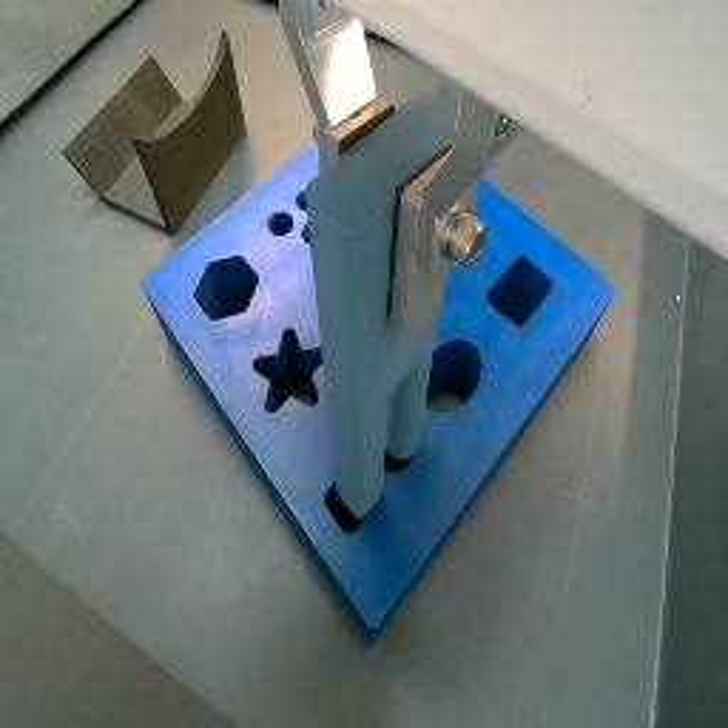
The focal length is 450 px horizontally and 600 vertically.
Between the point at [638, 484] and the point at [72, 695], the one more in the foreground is the point at [72, 695].
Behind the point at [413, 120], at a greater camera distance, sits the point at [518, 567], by 140mm.
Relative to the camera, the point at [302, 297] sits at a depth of 296mm.
